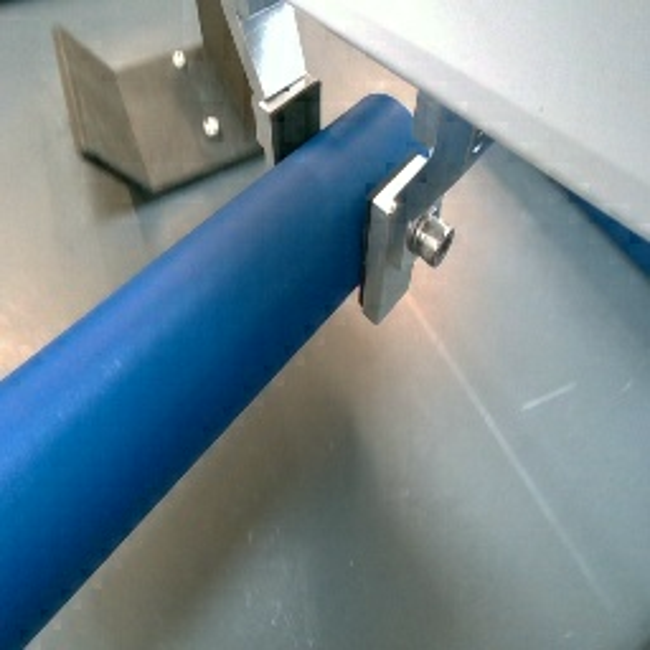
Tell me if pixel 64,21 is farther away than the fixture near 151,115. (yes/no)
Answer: yes
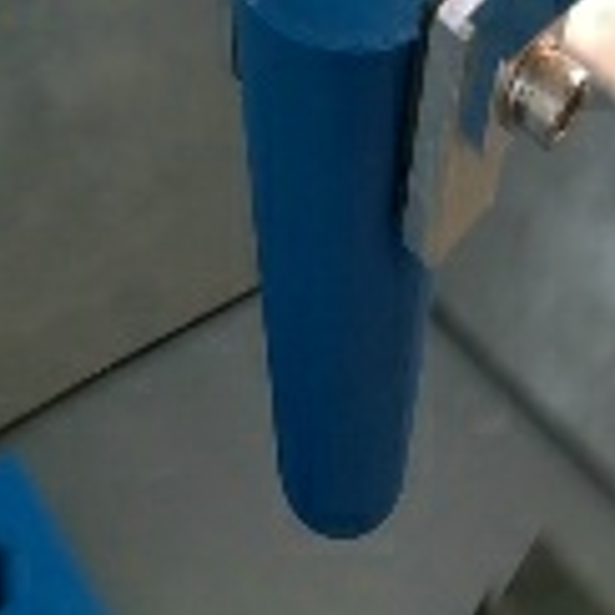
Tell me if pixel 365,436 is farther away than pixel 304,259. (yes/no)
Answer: yes
